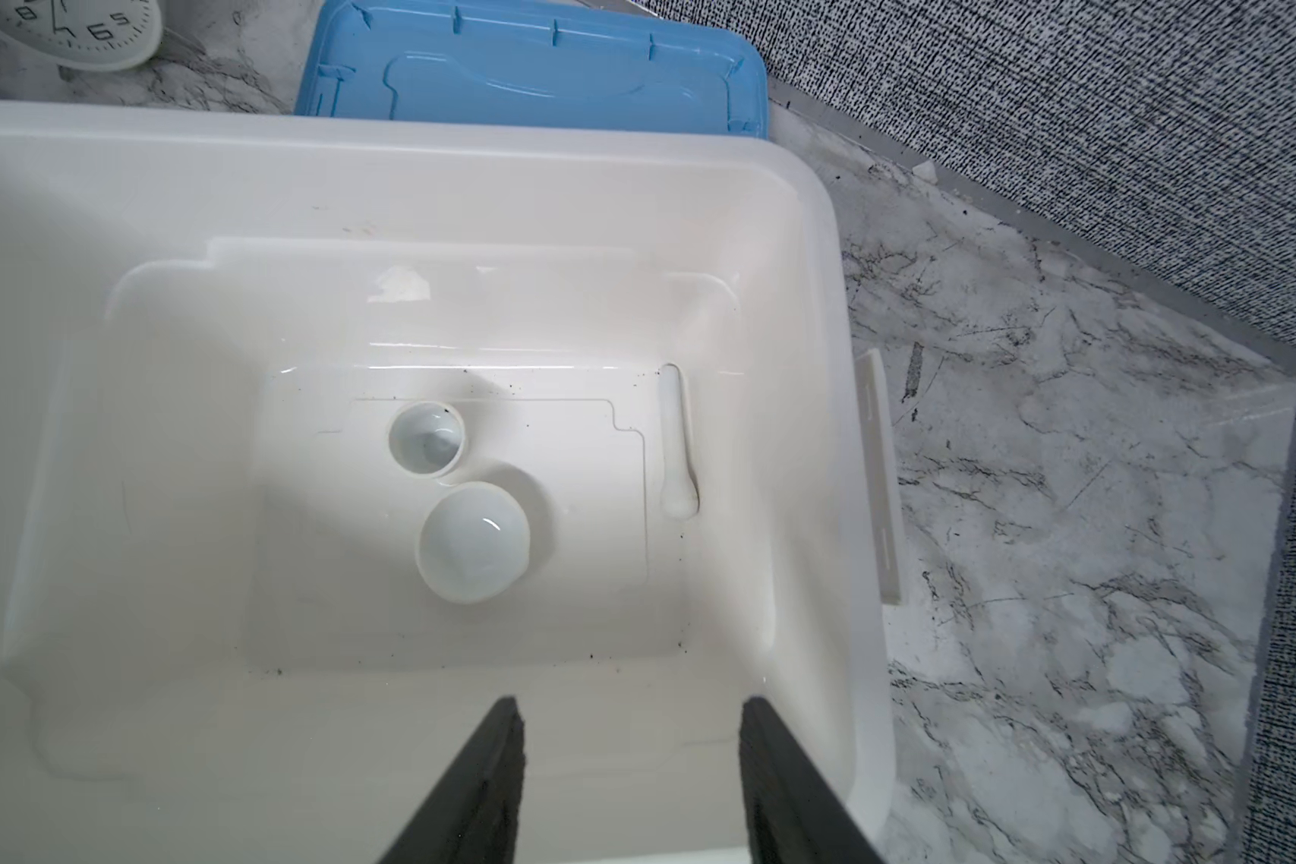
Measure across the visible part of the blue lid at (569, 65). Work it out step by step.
Real size ≈ 33.8 cm
Edges: (309, 52), (765, 75)
Size in the image = √((765 − 309)² + (75 − 52)²) = 457 px
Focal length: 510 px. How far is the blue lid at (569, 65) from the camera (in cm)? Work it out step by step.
Distance = focal length × real size ÷ size in the image = 510 × 33.8 ÷ 457 = 37.7 cm
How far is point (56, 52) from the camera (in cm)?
33.6
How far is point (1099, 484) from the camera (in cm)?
36.9
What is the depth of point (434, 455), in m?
0.332
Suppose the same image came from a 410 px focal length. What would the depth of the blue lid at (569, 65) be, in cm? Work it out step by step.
Distance = focal length × real size ÷ size in the image = 410 × 33.8 ÷ 457 = 30.3 cm
